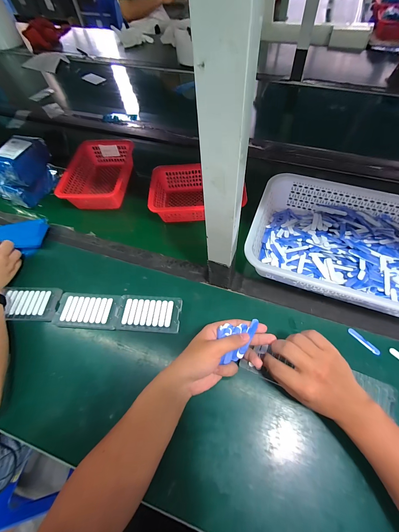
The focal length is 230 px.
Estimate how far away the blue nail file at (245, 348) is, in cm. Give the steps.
Edges: (257, 319), (238, 359)
Real size ~ 6.7 cm
Size in pixels = sqrt((257 - 238)**2 + (359 - 319)**2) = 44 px
Depth = focal length * real size / size in pixels = 230 * 6.7 / 44 = 35.0 cm
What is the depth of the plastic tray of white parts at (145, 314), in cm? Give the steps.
Edges: (117, 313), (179, 316)
Real size ~ 12.1 cm
Size in pixels = sqrt((179 - 117)**2 + (316 - 313)**2) = 62 px
Depth = focal length * real size / size in pixels = 230 * 12.1 / 62 = 44.9 cm
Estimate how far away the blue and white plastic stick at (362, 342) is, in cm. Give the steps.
Edges: (348, 329), (380, 355)
Real size ~ 7.5 cm
Size in pixels = sqrt((380 - 348)**2 + (355 - 329)**2) = 41 px
Depth = focal length * real size / size in pixels = 230 * 7.5 / 41 = 42.1 cm
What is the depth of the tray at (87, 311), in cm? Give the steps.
Edges: (58, 309), (117, 313)
Real size ~ 11.8 cm
Size in pixels = sqrt((117 - 58)**2 + (313 - 309)**2) = 59 px
Depth = focal length * real size / size in pixels = 230 * 11.8 / 59 = 46.0 cm
